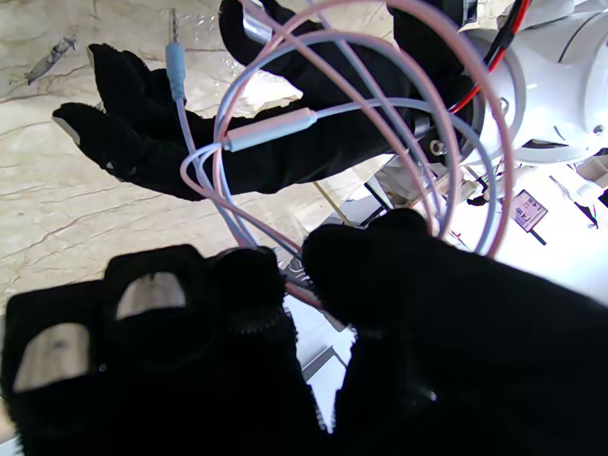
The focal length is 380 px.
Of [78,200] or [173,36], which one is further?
[78,200]

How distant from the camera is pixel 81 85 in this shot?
25.6cm

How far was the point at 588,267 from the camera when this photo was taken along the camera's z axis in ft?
12.340

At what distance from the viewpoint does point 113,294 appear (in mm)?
66

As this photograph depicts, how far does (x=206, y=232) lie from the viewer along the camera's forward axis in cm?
59.8

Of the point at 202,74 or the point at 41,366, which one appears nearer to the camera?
the point at 41,366

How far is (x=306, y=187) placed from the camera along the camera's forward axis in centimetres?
74.1

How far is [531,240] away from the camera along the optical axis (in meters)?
3.595

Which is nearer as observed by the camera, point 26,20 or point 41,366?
point 41,366

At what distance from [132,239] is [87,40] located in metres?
0.282

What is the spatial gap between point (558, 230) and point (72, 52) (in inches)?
163.95

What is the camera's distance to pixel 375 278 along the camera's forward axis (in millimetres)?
78

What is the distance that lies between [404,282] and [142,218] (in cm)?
43.3

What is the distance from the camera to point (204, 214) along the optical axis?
0.545 m

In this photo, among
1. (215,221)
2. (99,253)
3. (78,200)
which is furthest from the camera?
(215,221)

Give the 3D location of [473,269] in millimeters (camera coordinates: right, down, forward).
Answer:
(28, 7, 67)

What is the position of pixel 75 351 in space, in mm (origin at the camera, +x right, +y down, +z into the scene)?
(-39, 21, 60)

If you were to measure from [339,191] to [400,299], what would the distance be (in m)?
0.834

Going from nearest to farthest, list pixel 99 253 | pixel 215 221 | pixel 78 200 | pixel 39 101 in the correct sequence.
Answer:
pixel 39 101 → pixel 78 200 → pixel 99 253 → pixel 215 221

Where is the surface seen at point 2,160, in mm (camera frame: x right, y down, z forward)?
(-222, -50, 257)

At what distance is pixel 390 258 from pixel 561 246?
425.4cm

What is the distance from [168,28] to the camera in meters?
0.269
